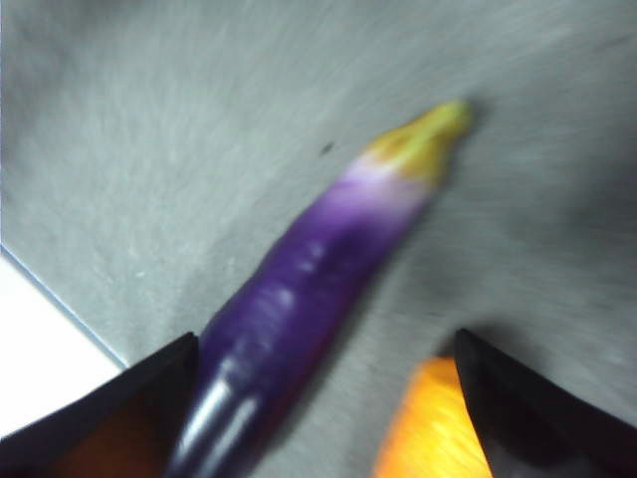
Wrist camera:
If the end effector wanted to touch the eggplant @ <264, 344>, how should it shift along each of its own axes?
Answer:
1.0 in left / 1.3 in down / 1.8 in forward
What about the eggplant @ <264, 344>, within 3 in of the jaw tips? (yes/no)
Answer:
yes
